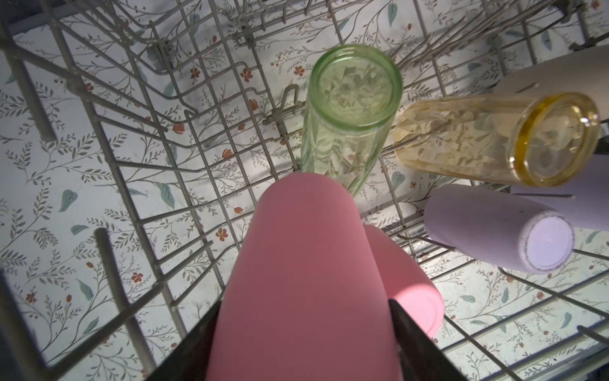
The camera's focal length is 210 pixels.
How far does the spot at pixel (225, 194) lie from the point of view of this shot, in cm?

30.2 cm

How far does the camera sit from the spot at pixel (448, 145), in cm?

19.9 cm

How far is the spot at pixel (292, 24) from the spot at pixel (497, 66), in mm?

315 mm

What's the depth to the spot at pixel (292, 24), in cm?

30.3 cm

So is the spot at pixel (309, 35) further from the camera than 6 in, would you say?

Yep

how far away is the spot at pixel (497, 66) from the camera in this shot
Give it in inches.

12.7 in

